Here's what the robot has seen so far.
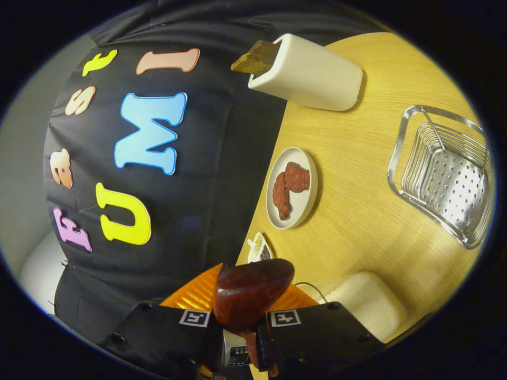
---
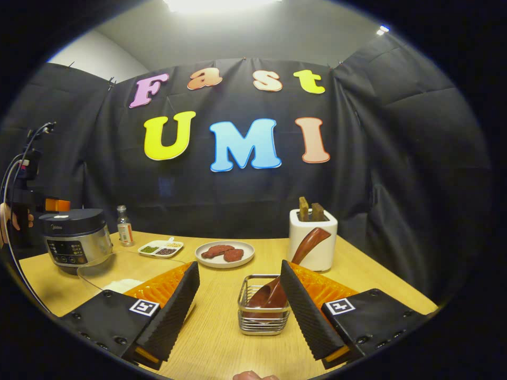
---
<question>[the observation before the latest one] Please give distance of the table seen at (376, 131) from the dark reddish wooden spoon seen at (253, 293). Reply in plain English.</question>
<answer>About 276 millimeters, straight-line.</answer>
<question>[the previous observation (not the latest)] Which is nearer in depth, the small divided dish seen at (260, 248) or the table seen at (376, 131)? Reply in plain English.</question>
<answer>The table is closest.</answer>
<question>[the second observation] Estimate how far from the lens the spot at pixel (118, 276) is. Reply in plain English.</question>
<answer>About 295 millimeters.</answer>
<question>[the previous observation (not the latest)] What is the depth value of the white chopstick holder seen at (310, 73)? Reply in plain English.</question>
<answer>Roughly 178 millimeters.</answer>
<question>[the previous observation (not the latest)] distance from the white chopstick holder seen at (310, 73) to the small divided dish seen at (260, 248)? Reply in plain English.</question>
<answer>Around 520 millimeters.</answer>
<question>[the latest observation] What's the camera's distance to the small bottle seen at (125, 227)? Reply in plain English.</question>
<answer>Depth: 547 millimeters.</answer>
